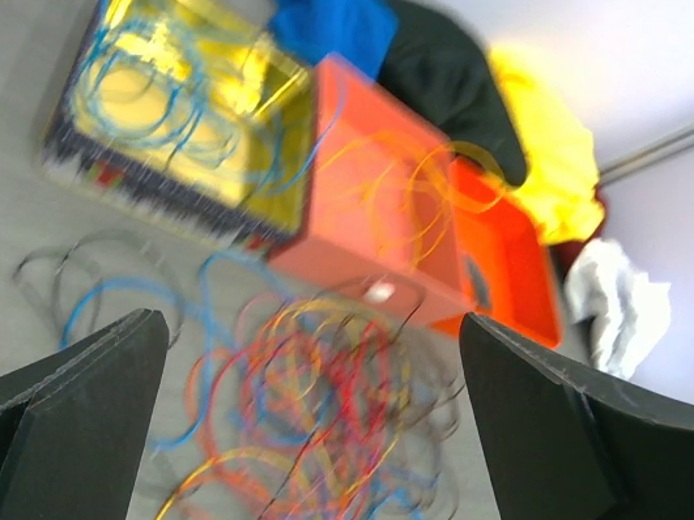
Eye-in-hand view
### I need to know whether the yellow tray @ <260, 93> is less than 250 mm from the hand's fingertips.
no

